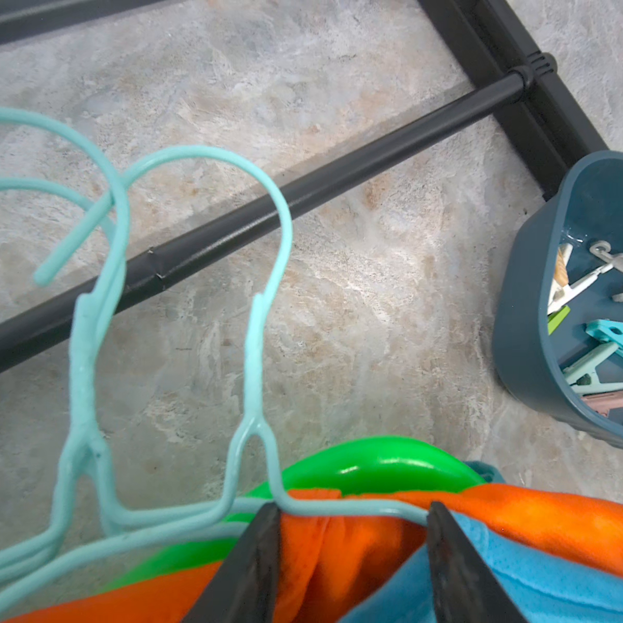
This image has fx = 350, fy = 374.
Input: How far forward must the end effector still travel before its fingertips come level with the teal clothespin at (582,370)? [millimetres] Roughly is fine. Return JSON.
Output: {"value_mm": 137}
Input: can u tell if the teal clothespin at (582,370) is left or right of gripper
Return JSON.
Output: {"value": "right"}
